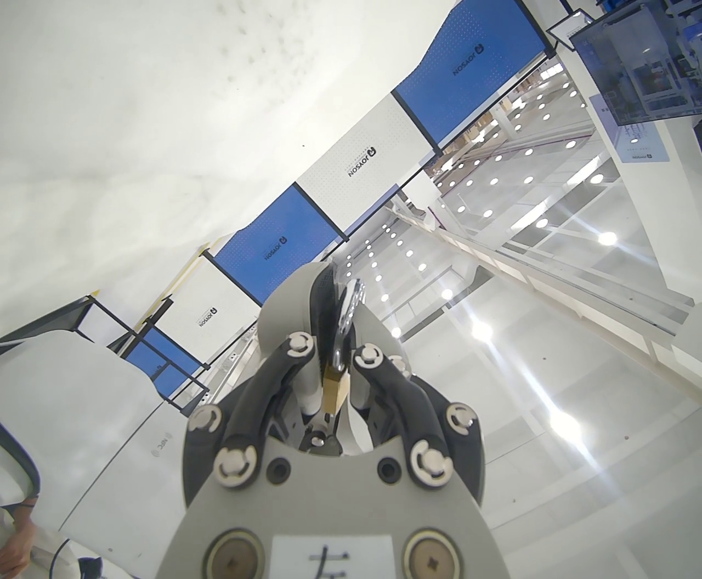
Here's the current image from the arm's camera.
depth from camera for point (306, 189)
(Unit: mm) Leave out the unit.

3106

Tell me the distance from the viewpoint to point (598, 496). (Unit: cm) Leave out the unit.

451.8

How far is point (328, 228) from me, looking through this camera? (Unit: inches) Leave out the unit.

128.9

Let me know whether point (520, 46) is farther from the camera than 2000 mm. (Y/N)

Y.

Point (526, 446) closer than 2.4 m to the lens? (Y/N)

N.

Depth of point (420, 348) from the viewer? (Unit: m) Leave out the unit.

7.531

